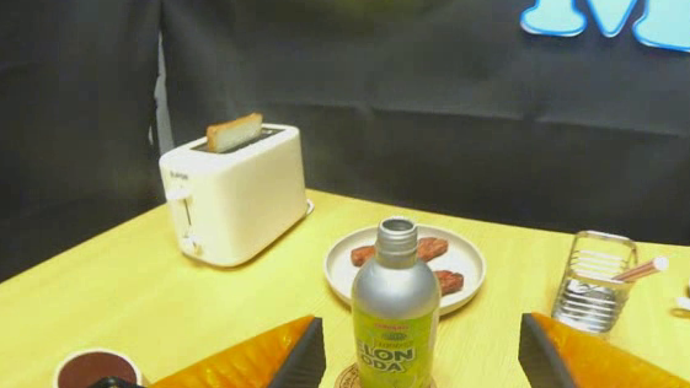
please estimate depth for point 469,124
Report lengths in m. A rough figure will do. Somewhere near 0.65 m.
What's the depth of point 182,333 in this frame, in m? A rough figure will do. It's 0.41 m away.
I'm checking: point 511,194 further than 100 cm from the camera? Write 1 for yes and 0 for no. 0
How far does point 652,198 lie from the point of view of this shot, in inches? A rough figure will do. Its depth is about 20 in.
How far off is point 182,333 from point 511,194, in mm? It comes to 565 mm.
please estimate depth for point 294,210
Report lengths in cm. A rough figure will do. Point 294,210 sits about 64 cm away.
